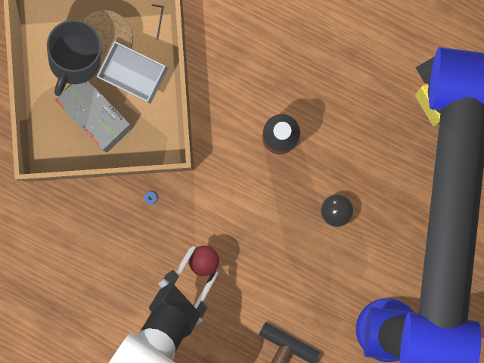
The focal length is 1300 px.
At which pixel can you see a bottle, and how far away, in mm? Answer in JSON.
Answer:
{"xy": [280, 134], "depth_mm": 2174}

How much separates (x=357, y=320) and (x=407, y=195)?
0.788ft

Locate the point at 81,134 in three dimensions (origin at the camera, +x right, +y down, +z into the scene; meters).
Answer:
(-0.288, -0.083, 2.326)

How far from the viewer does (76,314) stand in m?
2.319

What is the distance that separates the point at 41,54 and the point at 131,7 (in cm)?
18.4

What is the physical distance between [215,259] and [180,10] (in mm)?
426

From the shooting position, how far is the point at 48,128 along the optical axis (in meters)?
2.326

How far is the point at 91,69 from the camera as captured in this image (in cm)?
219.8

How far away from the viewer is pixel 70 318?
91.28 inches

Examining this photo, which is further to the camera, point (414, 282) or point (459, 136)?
point (414, 282)

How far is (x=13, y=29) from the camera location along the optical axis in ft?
7.370

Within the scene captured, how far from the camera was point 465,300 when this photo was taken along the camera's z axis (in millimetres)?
1691

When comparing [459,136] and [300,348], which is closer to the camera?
[459,136]

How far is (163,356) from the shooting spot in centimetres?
195.4

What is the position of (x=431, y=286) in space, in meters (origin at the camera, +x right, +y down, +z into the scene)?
(0.247, 0.137, 1.693)

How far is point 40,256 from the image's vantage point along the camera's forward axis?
2.322 metres

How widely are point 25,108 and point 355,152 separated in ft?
1.949
